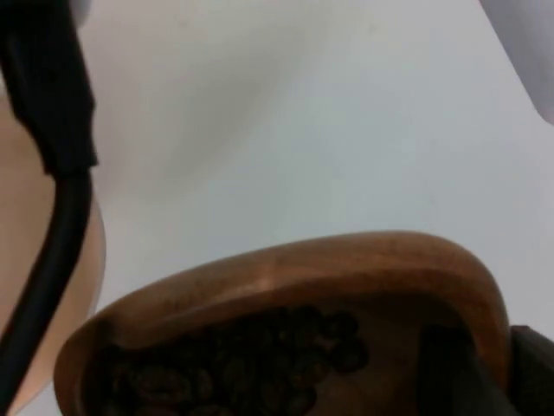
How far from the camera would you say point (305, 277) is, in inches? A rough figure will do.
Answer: ~4 inches.
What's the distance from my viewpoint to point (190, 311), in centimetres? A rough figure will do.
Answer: ~10 centimetres.
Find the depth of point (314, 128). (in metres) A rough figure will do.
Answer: ~0.38 metres.
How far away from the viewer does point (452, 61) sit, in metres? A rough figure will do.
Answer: ~0.44 metres.
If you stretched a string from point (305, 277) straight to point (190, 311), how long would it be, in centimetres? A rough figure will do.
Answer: ~2 centimetres.
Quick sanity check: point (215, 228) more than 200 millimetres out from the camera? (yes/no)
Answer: Yes.
